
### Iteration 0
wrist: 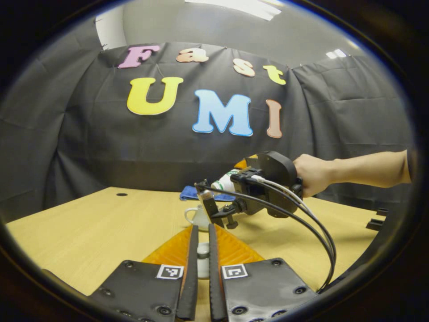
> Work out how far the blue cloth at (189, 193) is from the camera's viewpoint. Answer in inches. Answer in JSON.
{"value_in": 26.5}

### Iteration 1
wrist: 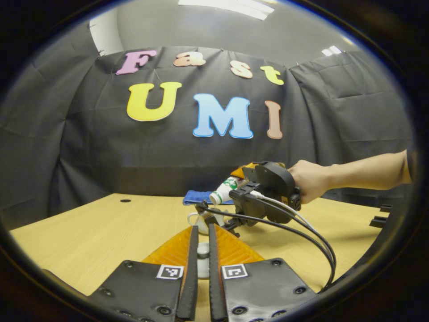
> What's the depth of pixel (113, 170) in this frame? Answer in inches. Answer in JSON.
{"value_in": 26.4}
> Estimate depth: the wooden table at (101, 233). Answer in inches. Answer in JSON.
{"value_in": 9.8}
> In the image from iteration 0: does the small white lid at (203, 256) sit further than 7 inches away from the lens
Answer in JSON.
{"value": false}
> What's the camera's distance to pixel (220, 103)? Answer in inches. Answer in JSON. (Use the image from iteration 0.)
{"value_in": 32.3}
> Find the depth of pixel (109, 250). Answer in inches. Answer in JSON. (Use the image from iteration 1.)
{"value_in": 7.4}
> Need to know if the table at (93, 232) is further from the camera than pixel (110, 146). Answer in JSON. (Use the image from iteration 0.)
{"value": false}
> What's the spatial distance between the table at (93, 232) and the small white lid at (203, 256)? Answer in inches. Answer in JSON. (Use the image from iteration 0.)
{"value_in": 13.6}
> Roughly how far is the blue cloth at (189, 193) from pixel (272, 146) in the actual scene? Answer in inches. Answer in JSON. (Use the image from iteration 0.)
{"value_in": 25.1}
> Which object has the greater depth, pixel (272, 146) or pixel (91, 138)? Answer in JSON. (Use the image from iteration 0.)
{"value": "pixel (272, 146)"}
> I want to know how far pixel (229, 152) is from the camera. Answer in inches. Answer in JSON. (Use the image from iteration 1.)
{"value_in": 32.6}
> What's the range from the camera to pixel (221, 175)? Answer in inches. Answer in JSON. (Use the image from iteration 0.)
{"value_in": 32.4}
